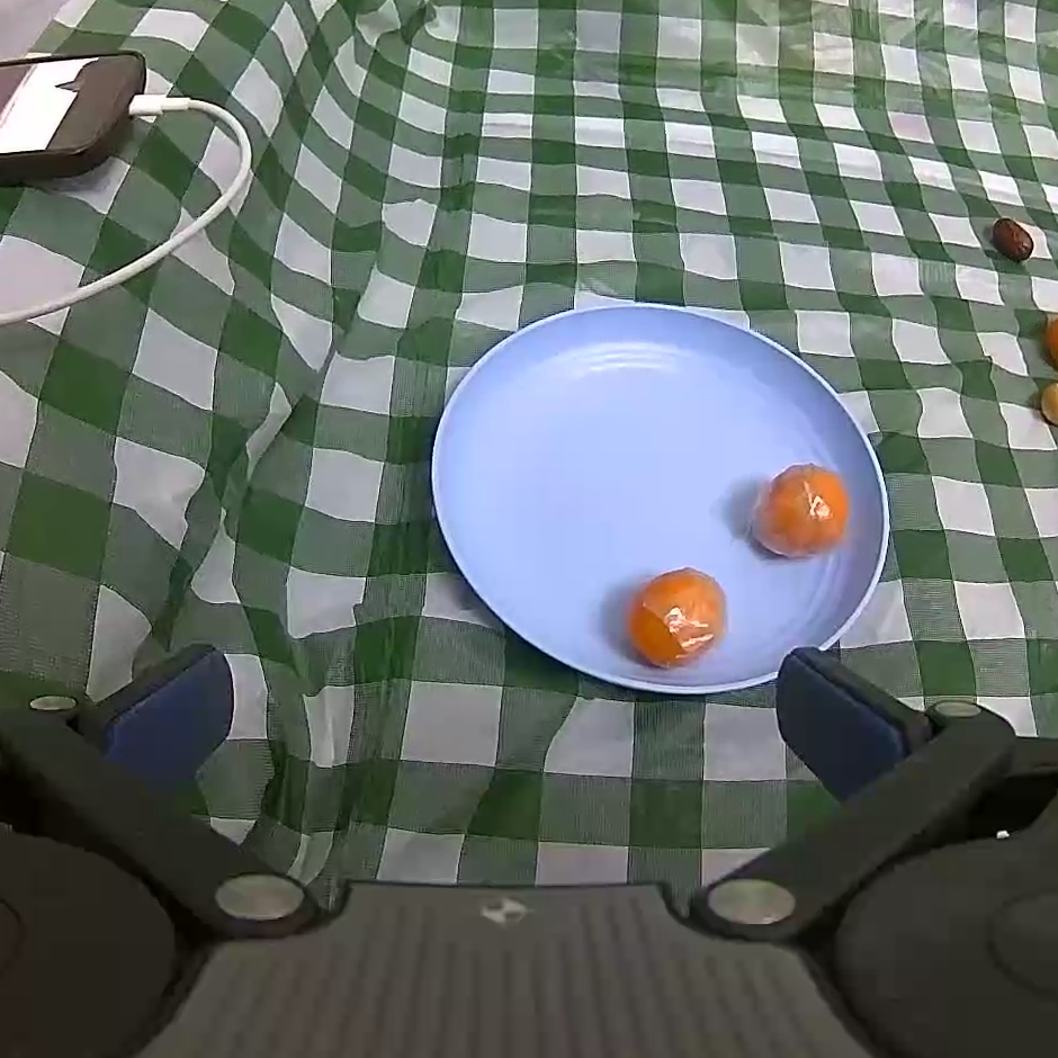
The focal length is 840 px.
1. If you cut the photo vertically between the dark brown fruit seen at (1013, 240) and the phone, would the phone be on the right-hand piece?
no
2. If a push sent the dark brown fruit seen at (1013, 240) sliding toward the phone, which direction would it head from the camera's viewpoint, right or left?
left
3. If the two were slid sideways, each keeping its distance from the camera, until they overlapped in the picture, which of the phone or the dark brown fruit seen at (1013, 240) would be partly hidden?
the dark brown fruit
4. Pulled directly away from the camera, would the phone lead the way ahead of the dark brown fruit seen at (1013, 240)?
no
